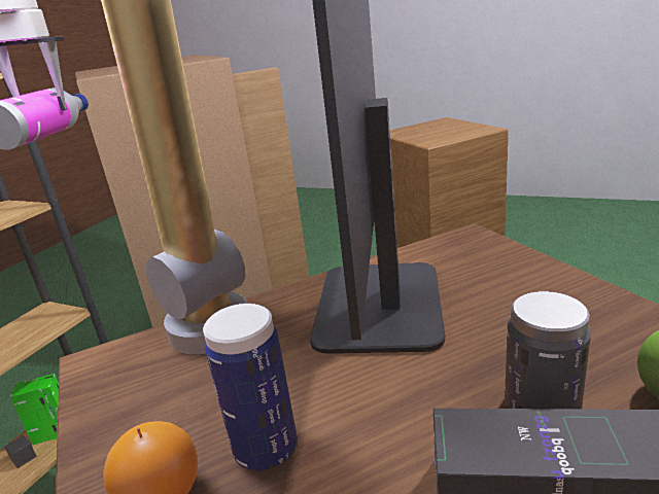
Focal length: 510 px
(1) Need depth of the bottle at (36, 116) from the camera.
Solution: 73.8 cm
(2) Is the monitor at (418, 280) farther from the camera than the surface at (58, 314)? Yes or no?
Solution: No
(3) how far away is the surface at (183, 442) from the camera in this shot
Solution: 44.6 cm
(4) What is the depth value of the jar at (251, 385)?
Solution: 43.3 cm
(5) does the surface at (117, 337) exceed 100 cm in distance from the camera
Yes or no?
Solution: Yes
